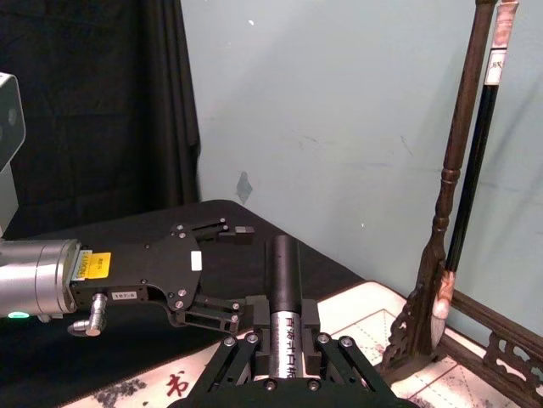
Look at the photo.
estimated depth of the spot at pixel (389, 65) - 41 centimetres
lens-to-spot at pixel (17, 355) distance - 33 centimetres
the spot at pixel (389, 65) / the spot at pixel (379, 254) distance - 25 centimetres
